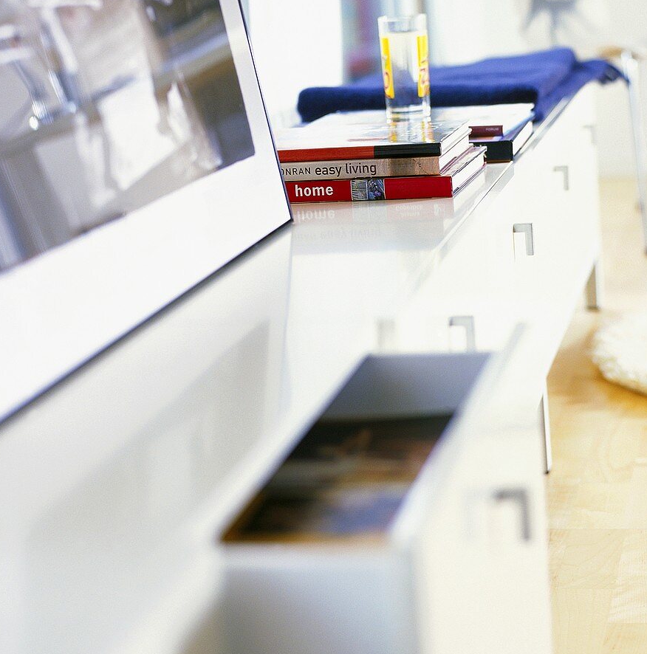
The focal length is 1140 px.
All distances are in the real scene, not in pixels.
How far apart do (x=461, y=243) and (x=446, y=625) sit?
52 cm

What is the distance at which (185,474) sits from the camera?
0.59m

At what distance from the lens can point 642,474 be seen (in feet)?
5.33

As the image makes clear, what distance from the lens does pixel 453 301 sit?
0.98 meters

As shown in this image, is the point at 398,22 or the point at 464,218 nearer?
the point at 464,218

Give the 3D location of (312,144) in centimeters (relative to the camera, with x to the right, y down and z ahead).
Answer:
(-1, -21, 133)

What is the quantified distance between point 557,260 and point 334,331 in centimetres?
93

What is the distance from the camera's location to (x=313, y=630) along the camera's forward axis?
0.55 metres

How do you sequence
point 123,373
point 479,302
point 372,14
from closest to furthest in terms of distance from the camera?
point 123,373, point 479,302, point 372,14

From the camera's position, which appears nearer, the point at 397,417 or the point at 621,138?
the point at 397,417

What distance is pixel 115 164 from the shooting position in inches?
34.5

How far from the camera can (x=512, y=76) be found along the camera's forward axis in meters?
1.90

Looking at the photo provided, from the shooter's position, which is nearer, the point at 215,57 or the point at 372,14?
the point at 215,57

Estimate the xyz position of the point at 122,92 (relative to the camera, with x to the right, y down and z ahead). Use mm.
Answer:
(-162, -189, 910)

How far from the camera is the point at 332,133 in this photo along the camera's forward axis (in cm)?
142

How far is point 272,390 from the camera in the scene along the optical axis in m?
0.70

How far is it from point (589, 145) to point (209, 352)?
1552mm

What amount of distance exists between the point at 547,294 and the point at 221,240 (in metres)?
0.65

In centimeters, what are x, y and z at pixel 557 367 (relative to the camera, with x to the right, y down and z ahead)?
(43, 7, 212)

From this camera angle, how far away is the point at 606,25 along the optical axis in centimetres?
358

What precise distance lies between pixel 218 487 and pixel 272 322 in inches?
11.7

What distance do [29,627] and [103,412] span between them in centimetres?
23

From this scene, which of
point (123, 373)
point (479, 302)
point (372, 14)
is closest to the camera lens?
point (123, 373)
